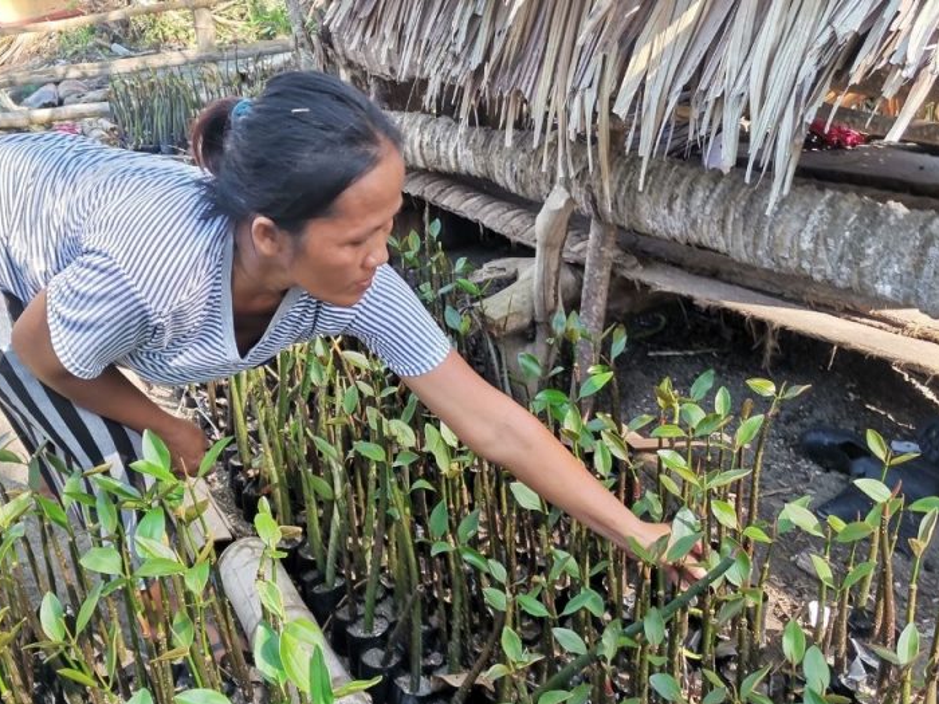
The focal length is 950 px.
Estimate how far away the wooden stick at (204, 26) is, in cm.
806.2
